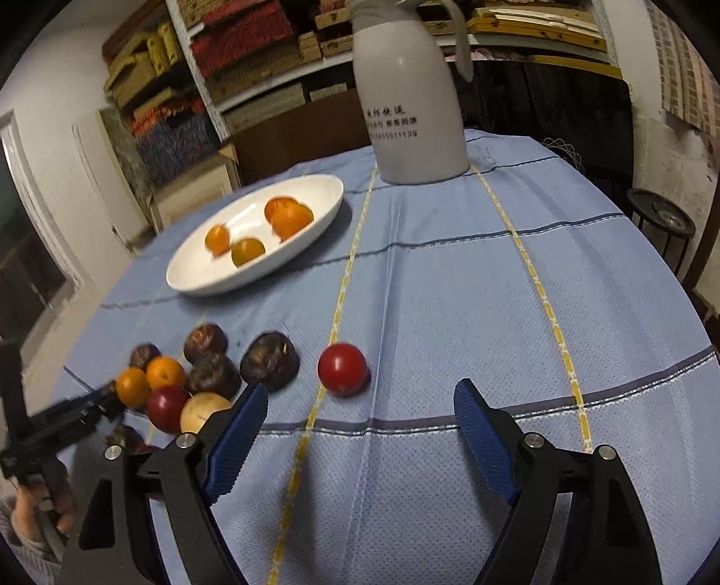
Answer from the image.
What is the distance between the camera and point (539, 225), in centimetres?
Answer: 22.3 centimetres.
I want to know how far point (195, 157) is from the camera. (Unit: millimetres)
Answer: 1178 millimetres.
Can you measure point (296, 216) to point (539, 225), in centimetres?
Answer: 24.2 centimetres.
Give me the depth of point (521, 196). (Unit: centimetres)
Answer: 26.6 centimetres.
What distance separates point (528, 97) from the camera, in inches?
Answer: 60.4 inches.
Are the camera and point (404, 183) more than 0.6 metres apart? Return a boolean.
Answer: False
